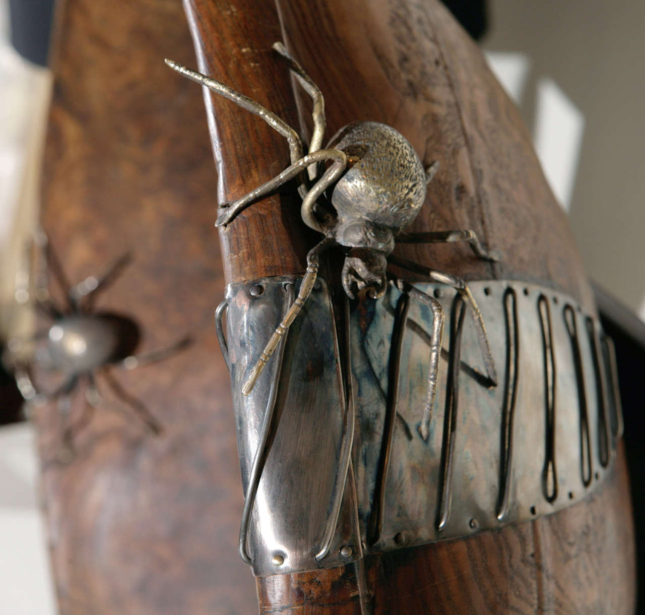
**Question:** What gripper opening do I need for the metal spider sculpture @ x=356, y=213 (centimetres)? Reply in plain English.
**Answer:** The real width of the metal spider sculpture @ x=356, y=213 is roughly 5.2 centimetres.

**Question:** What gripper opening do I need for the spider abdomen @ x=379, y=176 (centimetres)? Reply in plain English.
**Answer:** The real width of the spider abdomen @ x=379, y=176 is roughly 1.7 centimetres.

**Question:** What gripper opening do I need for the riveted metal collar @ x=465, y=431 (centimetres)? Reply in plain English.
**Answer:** The real width of the riveted metal collar @ x=465, y=431 is roughly 4.7 centimetres.

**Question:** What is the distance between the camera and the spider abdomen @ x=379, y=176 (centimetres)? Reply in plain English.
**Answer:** Relative to the camera, the spider abdomen @ x=379, y=176 sits at a depth of 16.6 centimetres.

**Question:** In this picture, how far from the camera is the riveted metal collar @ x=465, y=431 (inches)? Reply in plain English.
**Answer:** The camera is separated from the riveted metal collar @ x=465, y=431 by 7.3 inches.

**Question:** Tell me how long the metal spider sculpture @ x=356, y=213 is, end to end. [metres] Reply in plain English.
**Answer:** Tip to tip, the metal spider sculpture @ x=356, y=213 measures about 0.081 metres.

